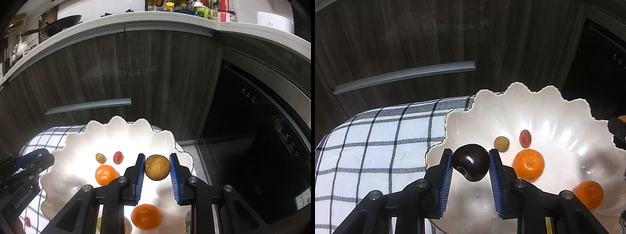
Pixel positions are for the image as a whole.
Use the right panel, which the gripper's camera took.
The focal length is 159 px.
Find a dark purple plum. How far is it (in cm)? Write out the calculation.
Pixel: (470, 166)
Edge pixels: (457, 148), (486, 173)
Span in the image = √((486 − 457)² + (173 − 148)²) = 38 px
True span ≈ 2.8 cm
Depth = focal length × true span ÷ span in the image = 159 × 2.8 ÷ 38 = 11.7 cm
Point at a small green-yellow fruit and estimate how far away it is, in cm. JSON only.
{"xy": [501, 143], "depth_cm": 23.0}
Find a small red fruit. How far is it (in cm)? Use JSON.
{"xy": [525, 137], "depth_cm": 23.9}
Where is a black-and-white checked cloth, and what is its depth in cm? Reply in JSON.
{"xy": [369, 149], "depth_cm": 23.8}
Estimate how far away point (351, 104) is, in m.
0.54
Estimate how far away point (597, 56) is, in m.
0.39
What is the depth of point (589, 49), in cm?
42.6
